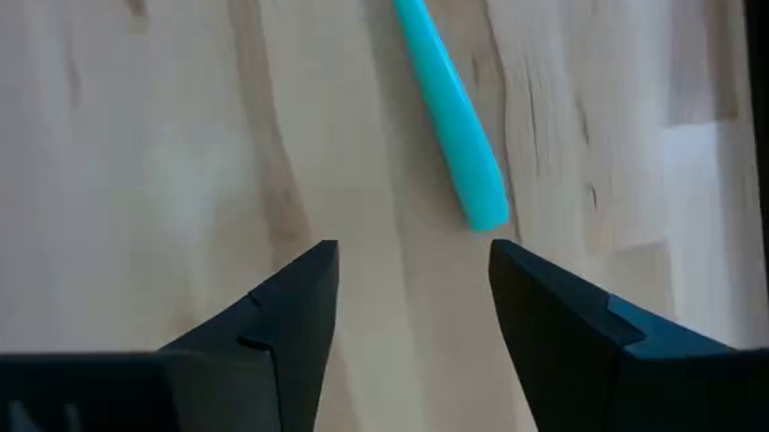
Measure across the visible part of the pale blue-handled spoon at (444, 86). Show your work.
Real size ≈ 1.7 cm
Edges: (422, 95), (461, 81)
Apparent size = √((461 − 422)² + (95 − 81)²) = 41 px
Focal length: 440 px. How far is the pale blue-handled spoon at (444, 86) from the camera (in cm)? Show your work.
Depth = focal length × real size ÷ apparent size = 440 × 1.7 ÷ 41 = 18.2 cm
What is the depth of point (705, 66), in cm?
20.9
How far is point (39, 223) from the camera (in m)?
0.170
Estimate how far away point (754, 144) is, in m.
0.214
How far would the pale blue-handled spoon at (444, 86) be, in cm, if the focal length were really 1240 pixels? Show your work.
Depth = focal length × real size ÷ apparent size = 1240 × 1.7 ÷ 41 = 51.4 cm
